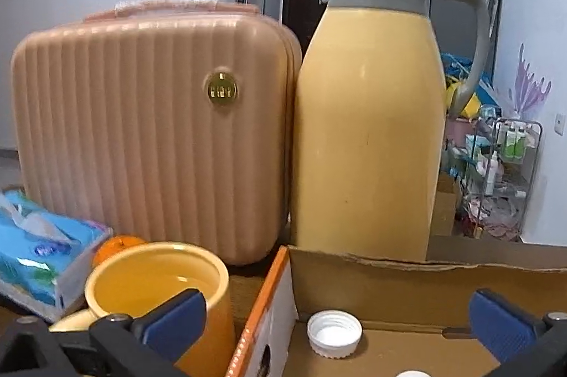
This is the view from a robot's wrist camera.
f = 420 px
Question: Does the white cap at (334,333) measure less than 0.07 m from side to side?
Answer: Yes

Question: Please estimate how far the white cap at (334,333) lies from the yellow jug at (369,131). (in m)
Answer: Approx. 0.160 m

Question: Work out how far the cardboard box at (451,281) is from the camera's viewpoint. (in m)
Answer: Approx. 0.306 m

